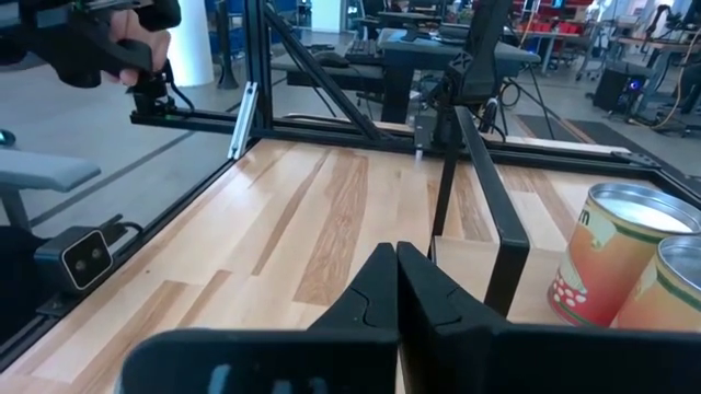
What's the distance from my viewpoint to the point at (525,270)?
approx. 33.0 cm
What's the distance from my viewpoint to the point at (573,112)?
approx. 465.7 cm
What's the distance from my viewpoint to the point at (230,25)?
approx. 473.2 cm
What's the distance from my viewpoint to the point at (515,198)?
approx. 55.6 cm
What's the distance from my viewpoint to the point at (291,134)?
approx. 71.0 cm
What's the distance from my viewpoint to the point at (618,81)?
approx. 440.9 cm
